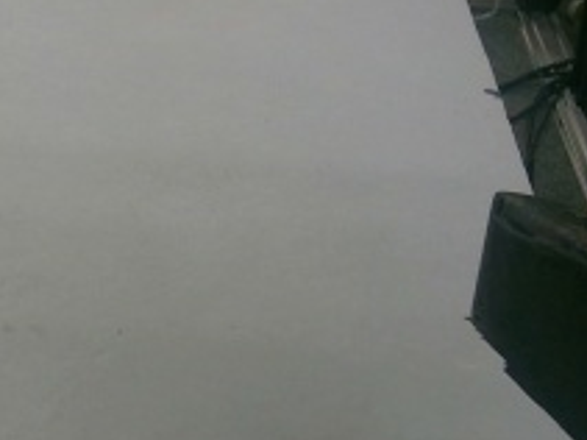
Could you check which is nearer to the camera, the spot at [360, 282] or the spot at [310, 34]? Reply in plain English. The nearer one is the spot at [360, 282].
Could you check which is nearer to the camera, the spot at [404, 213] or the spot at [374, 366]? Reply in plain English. The nearer one is the spot at [374, 366].
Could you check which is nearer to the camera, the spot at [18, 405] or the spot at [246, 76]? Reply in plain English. The nearer one is the spot at [18, 405].
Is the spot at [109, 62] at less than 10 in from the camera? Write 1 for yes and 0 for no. 1
